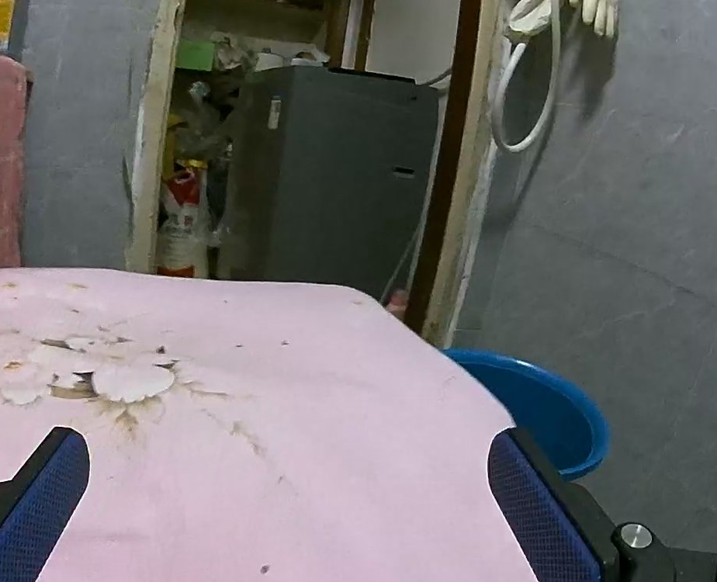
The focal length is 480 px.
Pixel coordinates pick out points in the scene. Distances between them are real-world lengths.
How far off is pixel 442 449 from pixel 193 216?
161.0cm

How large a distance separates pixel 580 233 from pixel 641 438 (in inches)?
17.11

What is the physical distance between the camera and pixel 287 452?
0.233 meters

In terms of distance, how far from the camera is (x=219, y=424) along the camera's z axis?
0.782 ft

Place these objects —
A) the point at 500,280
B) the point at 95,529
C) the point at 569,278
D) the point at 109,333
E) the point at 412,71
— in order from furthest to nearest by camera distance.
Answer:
the point at 412,71 > the point at 500,280 > the point at 569,278 > the point at 109,333 > the point at 95,529

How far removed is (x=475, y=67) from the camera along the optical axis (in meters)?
1.023

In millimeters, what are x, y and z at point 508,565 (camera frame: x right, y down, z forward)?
(80, 134, 201)

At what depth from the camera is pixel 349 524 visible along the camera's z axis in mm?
201

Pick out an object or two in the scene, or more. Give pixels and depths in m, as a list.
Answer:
- soft pink cloth (204, 510): 0.183 m

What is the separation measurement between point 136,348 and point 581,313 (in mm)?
886

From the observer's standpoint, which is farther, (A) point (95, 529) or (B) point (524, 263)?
(B) point (524, 263)

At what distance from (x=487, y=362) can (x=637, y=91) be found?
25.08 inches

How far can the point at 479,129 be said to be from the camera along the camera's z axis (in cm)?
104.3

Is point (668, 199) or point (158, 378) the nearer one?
point (158, 378)

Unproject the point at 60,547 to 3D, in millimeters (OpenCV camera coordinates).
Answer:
(-116, 105, 144)

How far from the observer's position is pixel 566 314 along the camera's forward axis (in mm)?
967

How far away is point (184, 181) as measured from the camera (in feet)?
5.406

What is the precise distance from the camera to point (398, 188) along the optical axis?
4.701ft
